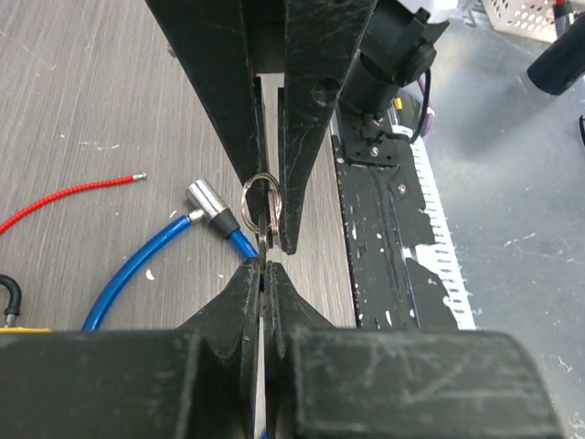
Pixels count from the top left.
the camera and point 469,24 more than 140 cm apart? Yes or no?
no
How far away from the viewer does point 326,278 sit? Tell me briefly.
The depth is 38.9 cm.
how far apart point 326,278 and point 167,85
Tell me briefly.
Looks like 28.3 cm.
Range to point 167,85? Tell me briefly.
Close to 44.8 cm.
